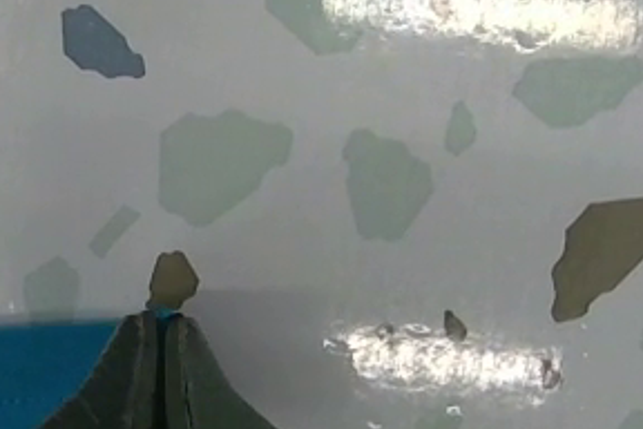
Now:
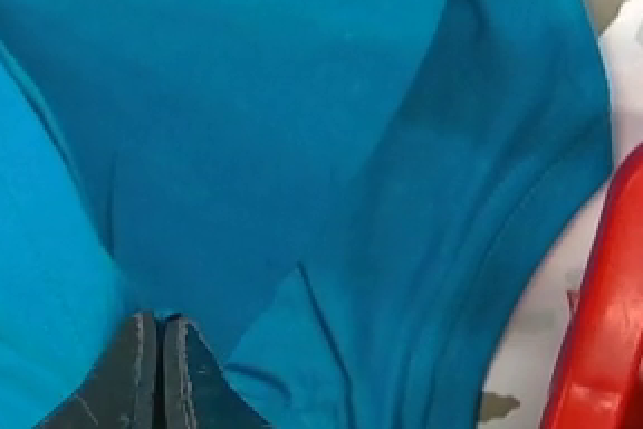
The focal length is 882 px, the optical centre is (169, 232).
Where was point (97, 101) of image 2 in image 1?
out of view
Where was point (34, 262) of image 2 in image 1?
out of view
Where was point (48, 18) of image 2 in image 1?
out of view
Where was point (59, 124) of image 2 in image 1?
out of view
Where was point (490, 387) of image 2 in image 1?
out of view
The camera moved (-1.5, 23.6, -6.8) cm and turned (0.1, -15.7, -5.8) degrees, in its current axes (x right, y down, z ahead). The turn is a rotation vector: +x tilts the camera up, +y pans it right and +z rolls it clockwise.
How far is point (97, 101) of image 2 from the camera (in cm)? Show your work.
Same point in image 1: out of view, so can't triangulate
Estimated depth ≈ 28.6 cm
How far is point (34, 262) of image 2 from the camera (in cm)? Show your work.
Same point in image 1: out of view, so can't triangulate
Estimated depth ≈ 27.3 cm
